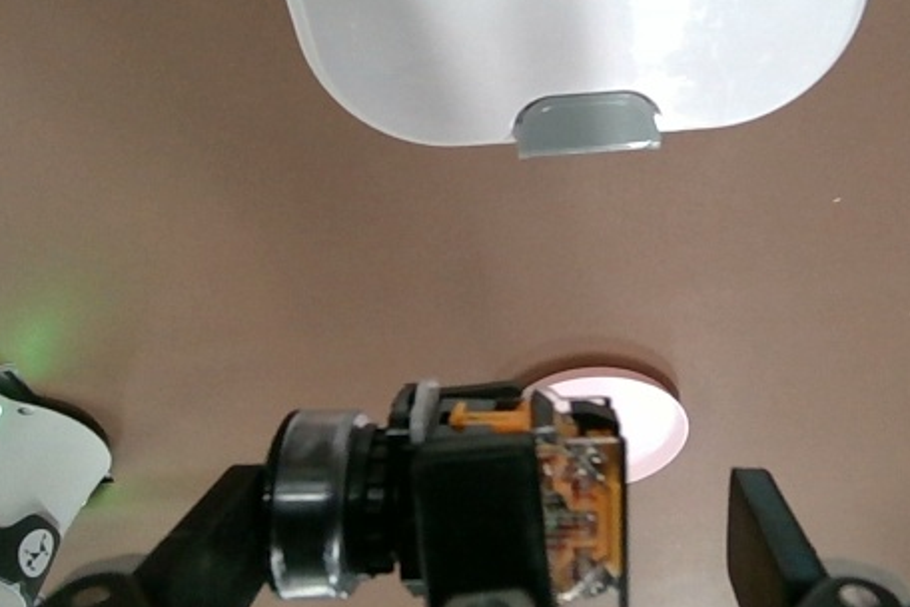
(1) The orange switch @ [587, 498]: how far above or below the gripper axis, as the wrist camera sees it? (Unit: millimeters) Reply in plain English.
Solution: In the end effector frame, the vertical misalignment between the approach axis and the orange switch @ [587, 498] is 6 mm up.
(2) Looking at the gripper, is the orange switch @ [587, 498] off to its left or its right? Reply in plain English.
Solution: Relative to my fingers, the orange switch @ [587, 498] is on my right.
